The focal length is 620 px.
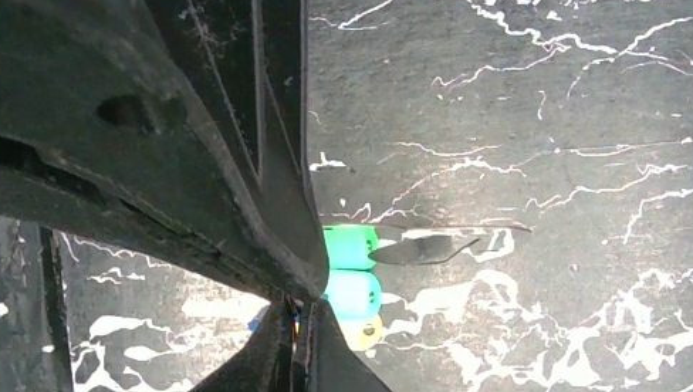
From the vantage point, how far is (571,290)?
28.6 centimetres

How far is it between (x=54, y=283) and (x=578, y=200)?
0.252 metres

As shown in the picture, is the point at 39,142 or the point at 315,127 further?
the point at 315,127

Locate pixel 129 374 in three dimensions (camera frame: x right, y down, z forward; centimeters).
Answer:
(-10.5, 8.6, 28.9)

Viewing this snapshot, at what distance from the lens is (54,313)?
0.293 metres

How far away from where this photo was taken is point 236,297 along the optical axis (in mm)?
288

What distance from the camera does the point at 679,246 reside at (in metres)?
0.286

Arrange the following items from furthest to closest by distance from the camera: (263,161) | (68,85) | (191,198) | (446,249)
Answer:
1. (446,249)
2. (263,161)
3. (191,198)
4. (68,85)

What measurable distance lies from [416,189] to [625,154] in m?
0.097

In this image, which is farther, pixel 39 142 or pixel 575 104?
pixel 575 104

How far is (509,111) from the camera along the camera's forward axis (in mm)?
288

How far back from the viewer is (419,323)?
0.941 ft

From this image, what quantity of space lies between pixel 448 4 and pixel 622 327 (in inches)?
6.68

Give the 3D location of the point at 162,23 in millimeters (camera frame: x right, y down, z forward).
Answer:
(-25, -24, 86)

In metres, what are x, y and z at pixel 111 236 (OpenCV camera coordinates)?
(-0.036, 0.006, 0.094)

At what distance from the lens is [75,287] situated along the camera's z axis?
0.952ft

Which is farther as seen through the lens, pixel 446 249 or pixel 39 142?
pixel 446 249

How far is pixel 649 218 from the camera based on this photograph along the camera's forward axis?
28.6 centimetres

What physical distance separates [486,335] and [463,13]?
149 mm

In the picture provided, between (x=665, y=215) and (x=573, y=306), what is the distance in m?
0.059

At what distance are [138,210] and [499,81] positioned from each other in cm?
23.0

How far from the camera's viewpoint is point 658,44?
28.8 cm

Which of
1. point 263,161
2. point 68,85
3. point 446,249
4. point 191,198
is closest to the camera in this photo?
point 68,85
